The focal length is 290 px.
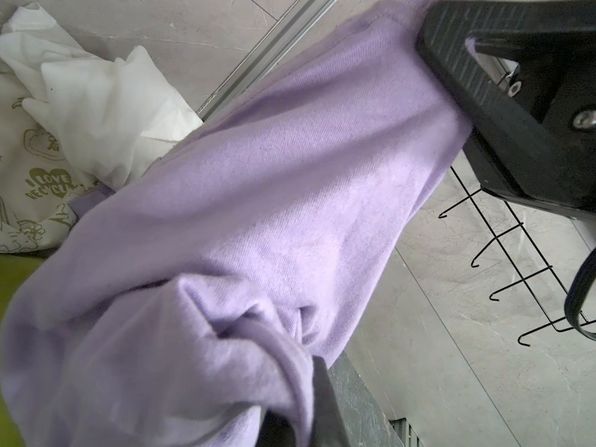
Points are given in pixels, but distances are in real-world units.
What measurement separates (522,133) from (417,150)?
1.26 inches

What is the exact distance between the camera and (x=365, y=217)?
0.106m

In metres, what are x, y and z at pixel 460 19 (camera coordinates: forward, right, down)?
(0.092, 0.053, -0.062)

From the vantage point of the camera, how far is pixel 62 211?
0.253 meters

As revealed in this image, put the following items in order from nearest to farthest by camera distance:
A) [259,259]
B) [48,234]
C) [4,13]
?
[259,259] < [48,234] < [4,13]

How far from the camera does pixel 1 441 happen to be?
0.177 meters

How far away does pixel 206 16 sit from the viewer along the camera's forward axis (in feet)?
1.394

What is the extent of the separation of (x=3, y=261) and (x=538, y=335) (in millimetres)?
695

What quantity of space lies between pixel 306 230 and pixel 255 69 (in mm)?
537

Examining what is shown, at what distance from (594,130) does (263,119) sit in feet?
0.345

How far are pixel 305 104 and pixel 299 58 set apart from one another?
0.017 m

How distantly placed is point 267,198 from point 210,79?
1.809ft

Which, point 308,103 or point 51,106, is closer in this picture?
point 308,103

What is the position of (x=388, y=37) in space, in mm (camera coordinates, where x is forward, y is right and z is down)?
(101, 32, -62)

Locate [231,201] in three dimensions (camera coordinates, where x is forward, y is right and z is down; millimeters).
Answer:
(94, -21, -7)

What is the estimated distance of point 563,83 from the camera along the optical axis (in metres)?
0.095

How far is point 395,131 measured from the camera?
0.338ft

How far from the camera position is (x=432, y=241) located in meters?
0.524

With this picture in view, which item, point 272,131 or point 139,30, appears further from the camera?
point 139,30

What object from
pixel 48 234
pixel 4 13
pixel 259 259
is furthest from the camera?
pixel 4 13

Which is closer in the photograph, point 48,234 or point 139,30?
point 48,234

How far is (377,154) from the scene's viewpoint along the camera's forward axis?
3.95 inches

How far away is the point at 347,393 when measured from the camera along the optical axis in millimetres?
523
